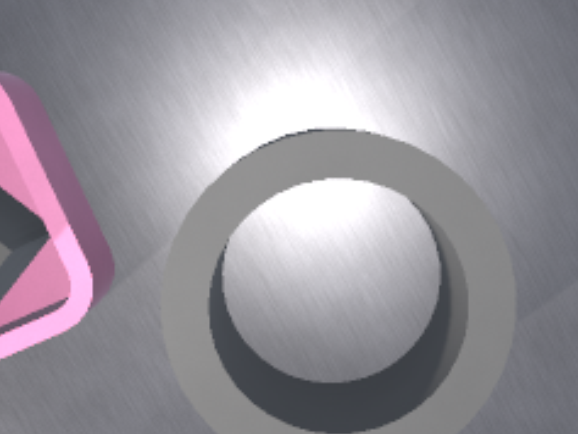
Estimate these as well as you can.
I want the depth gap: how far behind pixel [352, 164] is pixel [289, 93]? 4.5 centimetres
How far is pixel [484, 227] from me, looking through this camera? 24.1 centimetres
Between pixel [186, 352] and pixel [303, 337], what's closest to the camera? Pixel [186, 352]
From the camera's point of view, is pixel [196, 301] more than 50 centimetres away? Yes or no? No
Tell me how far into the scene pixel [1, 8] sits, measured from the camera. 28.1 centimetres
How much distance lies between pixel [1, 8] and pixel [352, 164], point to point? 13.4 centimetres
